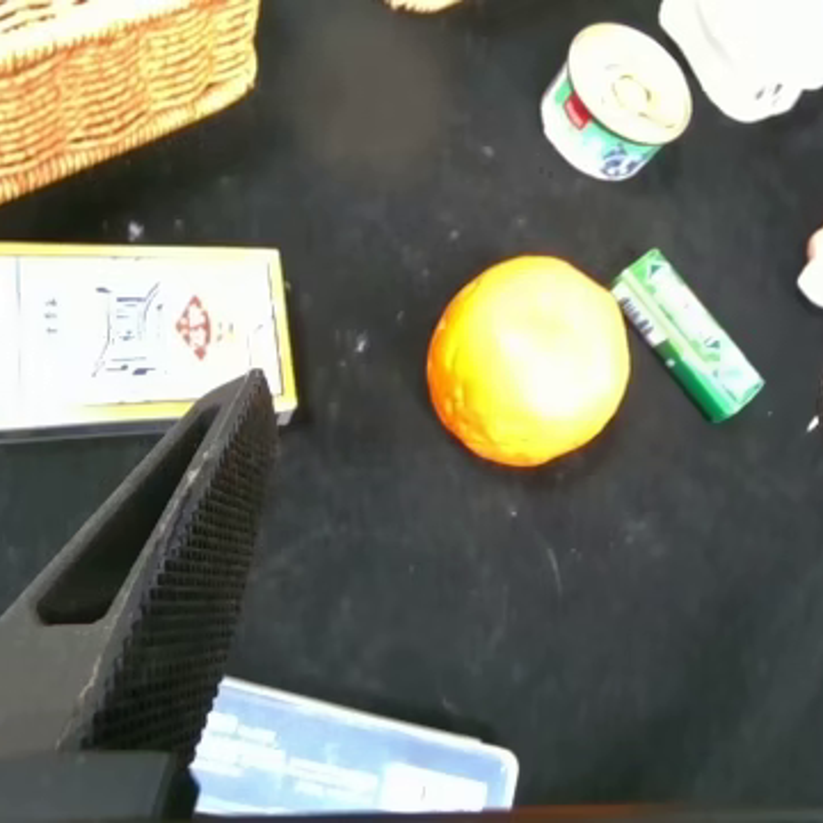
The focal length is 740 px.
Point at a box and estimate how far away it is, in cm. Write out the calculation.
Pixel: (113, 328)
Endpoints: (131, 248), (131, 433)
Apparent size = 433 - 248 = 185 px
Actual size ≈ 6.3 cm
Depth = focal length × actual size / apparent size = 740 × 6.3 / 185 = 25.2 cm
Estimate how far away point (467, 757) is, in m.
0.240
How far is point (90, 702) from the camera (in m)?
0.066
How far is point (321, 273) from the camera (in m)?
0.289
